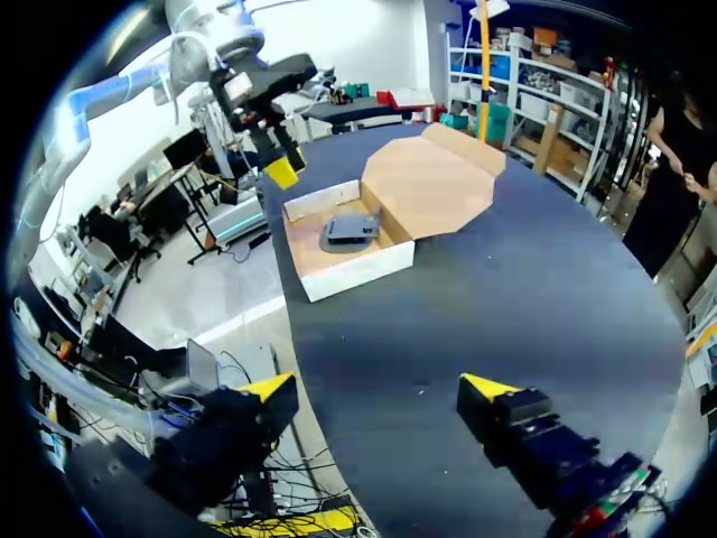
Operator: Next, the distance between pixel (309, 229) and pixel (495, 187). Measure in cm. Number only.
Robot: 40
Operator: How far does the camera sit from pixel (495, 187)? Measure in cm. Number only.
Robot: 44
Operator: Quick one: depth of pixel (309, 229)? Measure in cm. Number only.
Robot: 38
